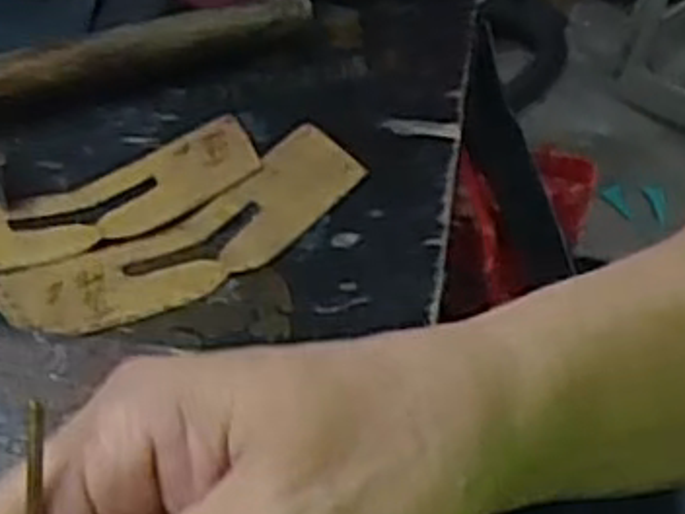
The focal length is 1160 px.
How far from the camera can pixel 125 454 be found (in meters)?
0.23

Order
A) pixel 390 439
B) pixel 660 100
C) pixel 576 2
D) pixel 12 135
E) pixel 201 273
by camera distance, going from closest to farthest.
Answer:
1. pixel 390 439
2. pixel 201 273
3. pixel 12 135
4. pixel 660 100
5. pixel 576 2

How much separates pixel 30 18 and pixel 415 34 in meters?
0.17

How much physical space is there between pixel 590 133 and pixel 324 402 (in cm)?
143.0

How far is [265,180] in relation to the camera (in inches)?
17.03

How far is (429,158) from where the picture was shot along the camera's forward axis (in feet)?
1.47

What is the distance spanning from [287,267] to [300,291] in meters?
0.01

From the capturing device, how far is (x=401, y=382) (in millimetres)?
238

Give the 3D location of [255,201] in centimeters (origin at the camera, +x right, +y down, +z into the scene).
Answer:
(-3.2, -2.0, 42.6)

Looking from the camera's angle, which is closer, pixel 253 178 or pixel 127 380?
pixel 127 380

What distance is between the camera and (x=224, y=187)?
430 mm

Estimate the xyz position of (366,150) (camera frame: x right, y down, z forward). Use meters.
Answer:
(0.009, -0.041, 0.452)

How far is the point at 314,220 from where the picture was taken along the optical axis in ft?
1.38

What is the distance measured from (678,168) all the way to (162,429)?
1.45 metres

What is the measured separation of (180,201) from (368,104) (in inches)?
3.74

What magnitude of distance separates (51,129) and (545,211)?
50.7cm

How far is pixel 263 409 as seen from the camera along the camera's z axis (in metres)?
0.23

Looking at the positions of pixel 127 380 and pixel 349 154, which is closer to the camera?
pixel 127 380

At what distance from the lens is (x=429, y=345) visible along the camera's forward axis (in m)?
0.25

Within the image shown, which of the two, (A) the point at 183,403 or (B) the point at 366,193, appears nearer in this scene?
(A) the point at 183,403

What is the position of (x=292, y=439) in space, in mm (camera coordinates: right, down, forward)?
(-10, 35, 226)

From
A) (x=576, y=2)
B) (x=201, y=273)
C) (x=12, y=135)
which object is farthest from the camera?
(x=576, y=2)

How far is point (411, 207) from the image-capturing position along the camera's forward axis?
1.400ft
